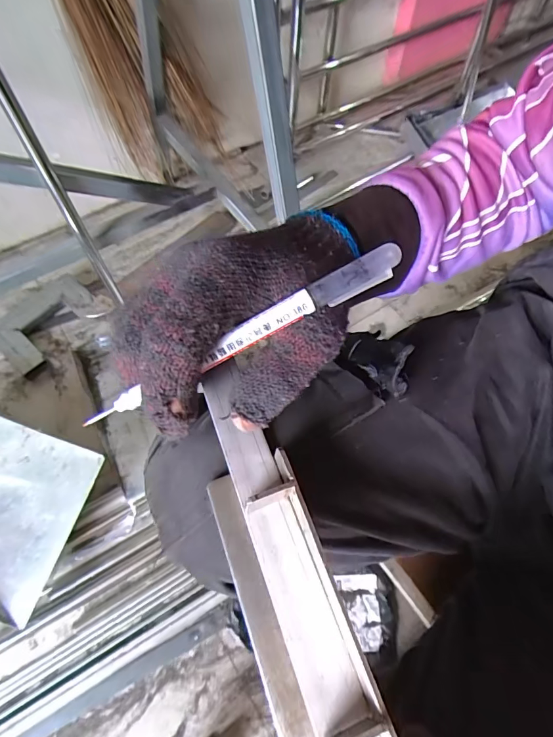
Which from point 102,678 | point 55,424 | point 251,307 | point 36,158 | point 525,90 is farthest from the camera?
point 55,424

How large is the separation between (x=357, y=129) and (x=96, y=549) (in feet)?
3.830

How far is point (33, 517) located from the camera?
0.610 metres

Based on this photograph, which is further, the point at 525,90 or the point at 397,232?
the point at 525,90

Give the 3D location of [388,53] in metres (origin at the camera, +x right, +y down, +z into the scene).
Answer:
(0.288, -0.809, 1.055)

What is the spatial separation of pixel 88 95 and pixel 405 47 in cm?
82.1

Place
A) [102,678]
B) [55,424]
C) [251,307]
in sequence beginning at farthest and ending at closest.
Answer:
[55,424]
[102,678]
[251,307]

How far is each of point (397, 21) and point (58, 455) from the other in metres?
1.222

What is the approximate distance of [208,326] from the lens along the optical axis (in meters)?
0.173

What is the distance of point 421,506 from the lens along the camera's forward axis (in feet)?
0.897

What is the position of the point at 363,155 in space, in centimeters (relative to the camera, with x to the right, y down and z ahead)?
(23.8, -58.4, 112.6)

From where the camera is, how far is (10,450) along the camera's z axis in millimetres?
650

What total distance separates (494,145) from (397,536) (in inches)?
10.86

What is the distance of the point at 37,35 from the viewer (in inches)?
26.61

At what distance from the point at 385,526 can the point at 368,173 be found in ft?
3.493

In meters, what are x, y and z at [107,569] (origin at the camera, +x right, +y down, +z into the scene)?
(-0.260, 0.309, 0.632)

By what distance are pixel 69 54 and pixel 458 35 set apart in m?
1.032

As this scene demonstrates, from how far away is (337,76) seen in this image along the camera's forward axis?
1048 millimetres

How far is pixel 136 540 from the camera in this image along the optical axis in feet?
2.166

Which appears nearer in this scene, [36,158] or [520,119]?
[520,119]

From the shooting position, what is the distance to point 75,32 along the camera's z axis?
2.238 feet

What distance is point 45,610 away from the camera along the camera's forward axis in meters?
0.603

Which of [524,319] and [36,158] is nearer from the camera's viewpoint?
[524,319]
